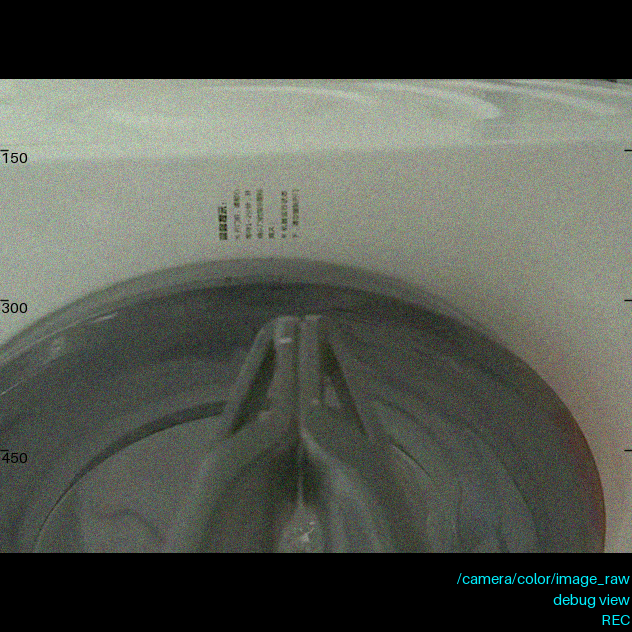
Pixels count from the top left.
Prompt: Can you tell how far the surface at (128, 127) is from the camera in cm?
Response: 44.1

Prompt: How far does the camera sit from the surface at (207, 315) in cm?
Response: 36.1

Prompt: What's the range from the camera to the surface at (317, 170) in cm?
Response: 37.6

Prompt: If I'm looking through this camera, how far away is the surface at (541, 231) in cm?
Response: 40.7

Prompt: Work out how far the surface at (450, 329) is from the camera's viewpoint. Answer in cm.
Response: 38.9

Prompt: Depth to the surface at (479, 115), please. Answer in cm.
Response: 48.0

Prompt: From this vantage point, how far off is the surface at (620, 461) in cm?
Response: 47.8

